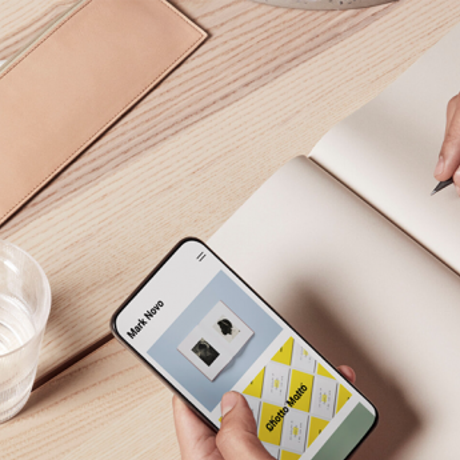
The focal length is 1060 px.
**Question:** Do you know how wide the smartphone at (242, 359) is? Use mm. No need to be exact. Digits only.
**Answer:** 70

**Question:** Give me the range from the camera to the blank notebook page at (434, 390). Use mm. No need to be exact. Digits only.
**Answer:** 600

**Question:** Need the smartphone at (242, 359)'s length. Use mm. No need to be exact. Digits only.
**Answer:** 149

